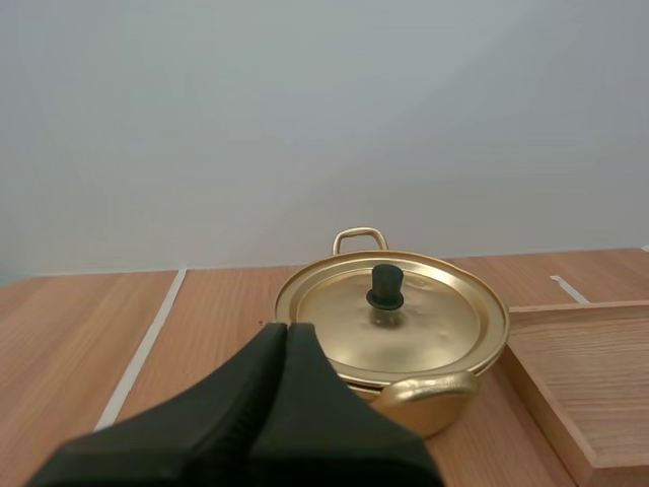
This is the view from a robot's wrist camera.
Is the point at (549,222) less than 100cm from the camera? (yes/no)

yes

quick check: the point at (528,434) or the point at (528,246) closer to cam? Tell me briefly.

the point at (528,434)

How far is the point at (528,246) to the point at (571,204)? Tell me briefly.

About 7.1cm apart.

